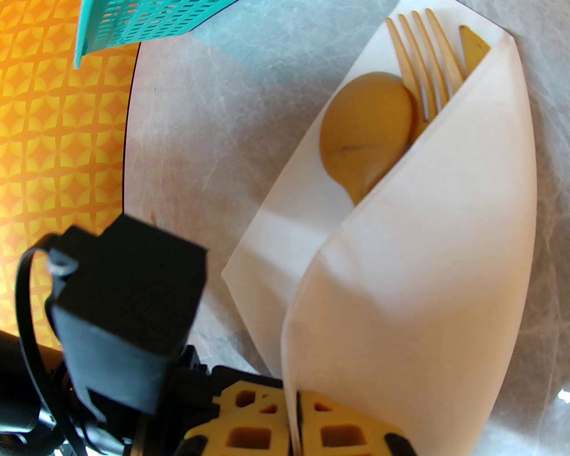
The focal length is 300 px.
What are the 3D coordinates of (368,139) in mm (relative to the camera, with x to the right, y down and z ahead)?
(25, -33, 87)

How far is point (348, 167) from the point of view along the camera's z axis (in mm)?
95

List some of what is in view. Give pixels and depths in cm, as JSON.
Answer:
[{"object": "wooden spoon", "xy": [365, 124], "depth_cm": 8.7}, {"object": "paper napkin", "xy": [415, 276], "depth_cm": 8.1}, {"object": "fork", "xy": [422, 54], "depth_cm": 7.8}]

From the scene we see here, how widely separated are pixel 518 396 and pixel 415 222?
7.4 cm

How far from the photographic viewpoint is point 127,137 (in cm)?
41.2

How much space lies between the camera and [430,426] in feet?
0.255

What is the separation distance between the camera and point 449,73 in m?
0.072

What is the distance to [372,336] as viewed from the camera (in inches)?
3.34

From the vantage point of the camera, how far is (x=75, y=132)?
39.6 centimetres

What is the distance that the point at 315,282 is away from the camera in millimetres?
89

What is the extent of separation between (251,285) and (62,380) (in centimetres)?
13.0

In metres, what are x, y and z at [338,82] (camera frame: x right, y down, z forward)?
(0.021, -0.067, 0.109)

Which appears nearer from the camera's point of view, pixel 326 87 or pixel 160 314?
pixel 160 314

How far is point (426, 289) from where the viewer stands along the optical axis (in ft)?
0.261

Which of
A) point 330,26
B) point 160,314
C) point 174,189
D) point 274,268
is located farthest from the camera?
point 174,189

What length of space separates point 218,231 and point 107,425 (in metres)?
0.142

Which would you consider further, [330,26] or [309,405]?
[330,26]

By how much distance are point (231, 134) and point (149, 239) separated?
4.63 inches
